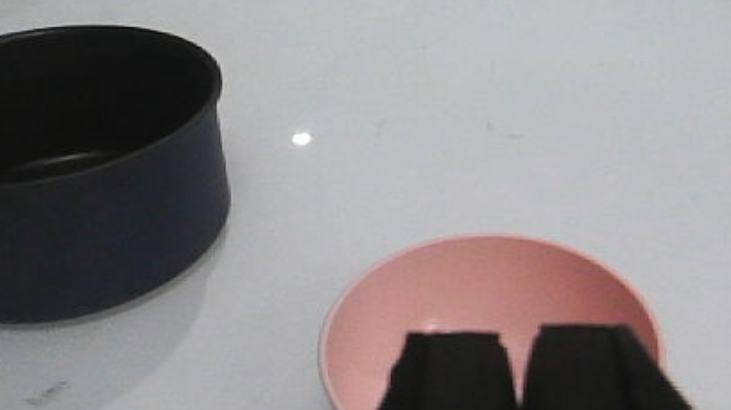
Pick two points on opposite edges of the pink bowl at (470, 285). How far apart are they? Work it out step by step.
Actual size ≈ 13.4 cm
Opposite edges: (320, 358), (626, 281)
Size in pixels = √((626 − 320)² + (358 − 281)²) = 316 px
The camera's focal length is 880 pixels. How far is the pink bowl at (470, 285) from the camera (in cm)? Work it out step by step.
Depth = focal length × actual size ÷ size in pixels = 880 × 13.4 ÷ 316 = 37.3 cm
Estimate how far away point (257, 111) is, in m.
0.608
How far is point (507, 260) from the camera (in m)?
0.403
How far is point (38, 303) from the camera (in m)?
0.417
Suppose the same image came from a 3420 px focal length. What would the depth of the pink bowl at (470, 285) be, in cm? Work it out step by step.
Depth = focal length × actual size ÷ size in pixels = 3420 × 13.4 ÷ 316 = 145.0 cm
